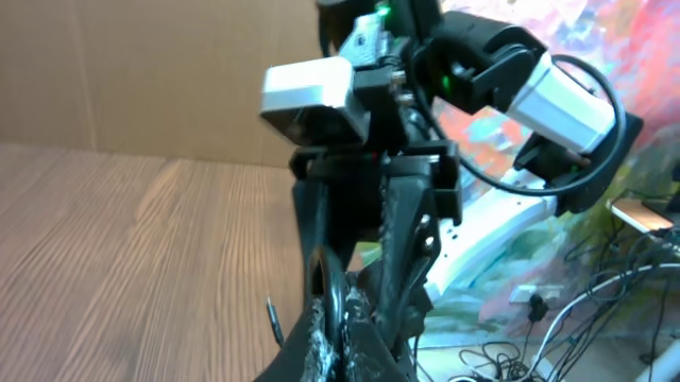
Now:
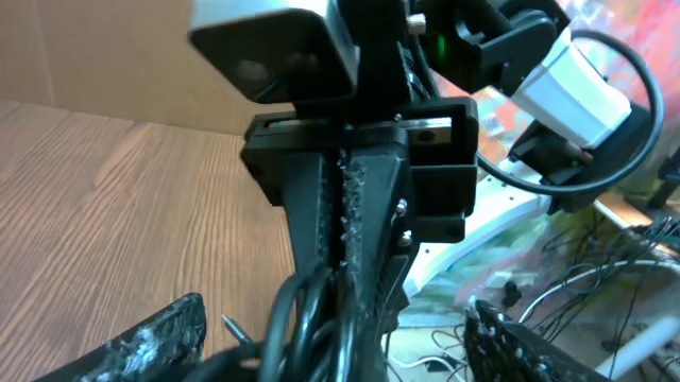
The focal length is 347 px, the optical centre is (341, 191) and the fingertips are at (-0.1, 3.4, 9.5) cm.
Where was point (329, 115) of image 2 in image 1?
[351, 152]
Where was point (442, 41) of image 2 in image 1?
[445, 77]
